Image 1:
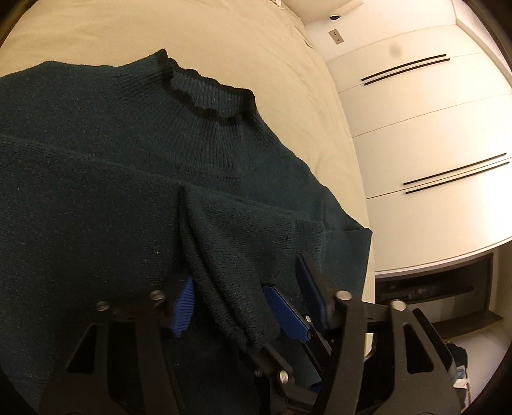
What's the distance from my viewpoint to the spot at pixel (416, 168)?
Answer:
approx. 3.5 ft
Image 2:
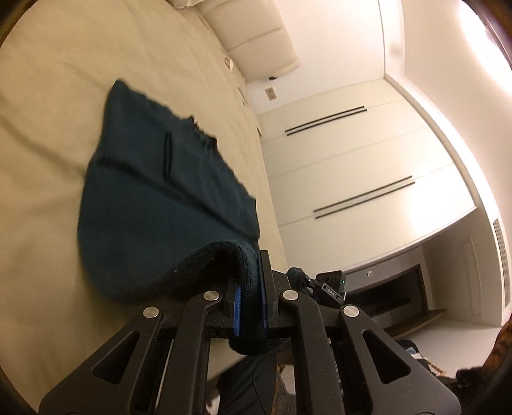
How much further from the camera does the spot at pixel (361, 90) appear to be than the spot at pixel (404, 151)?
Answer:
approx. 1.2 ft
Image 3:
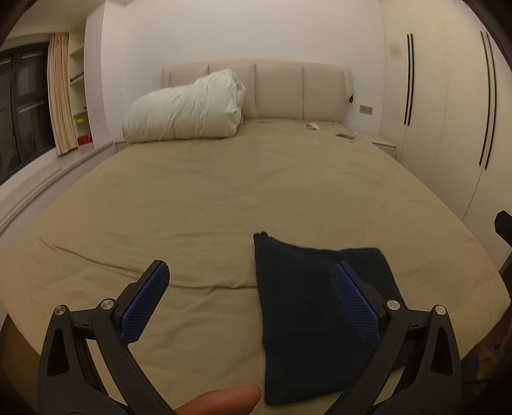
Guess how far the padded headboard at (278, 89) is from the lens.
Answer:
approx. 5.1 ft
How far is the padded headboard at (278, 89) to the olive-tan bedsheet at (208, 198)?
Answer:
approx. 4.8 ft
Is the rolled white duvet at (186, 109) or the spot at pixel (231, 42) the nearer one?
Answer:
the rolled white duvet at (186, 109)
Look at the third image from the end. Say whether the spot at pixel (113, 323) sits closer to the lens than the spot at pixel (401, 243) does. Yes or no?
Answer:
yes
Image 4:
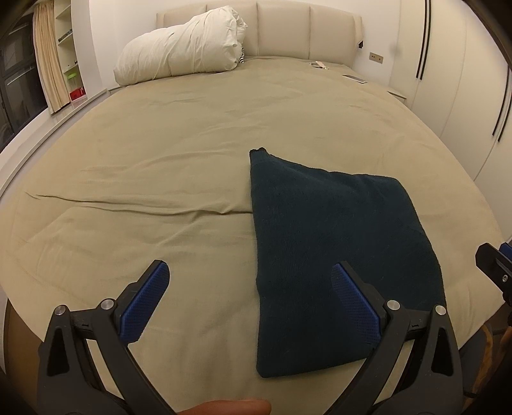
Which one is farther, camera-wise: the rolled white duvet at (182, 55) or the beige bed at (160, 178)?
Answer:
the rolled white duvet
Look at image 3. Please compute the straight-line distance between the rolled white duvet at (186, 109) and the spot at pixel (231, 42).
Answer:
approx. 3.5 ft
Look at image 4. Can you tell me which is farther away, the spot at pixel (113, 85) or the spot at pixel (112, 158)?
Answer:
the spot at pixel (113, 85)
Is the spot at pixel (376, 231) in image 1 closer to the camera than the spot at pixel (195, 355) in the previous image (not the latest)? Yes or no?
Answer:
no
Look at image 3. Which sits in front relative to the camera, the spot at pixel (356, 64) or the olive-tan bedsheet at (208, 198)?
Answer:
the olive-tan bedsheet at (208, 198)
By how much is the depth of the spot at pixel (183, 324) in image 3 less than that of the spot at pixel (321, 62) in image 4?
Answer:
3.3 ft
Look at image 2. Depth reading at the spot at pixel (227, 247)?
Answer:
approx. 0.3 ft
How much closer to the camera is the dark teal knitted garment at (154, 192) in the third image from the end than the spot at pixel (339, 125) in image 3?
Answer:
4.8 ft
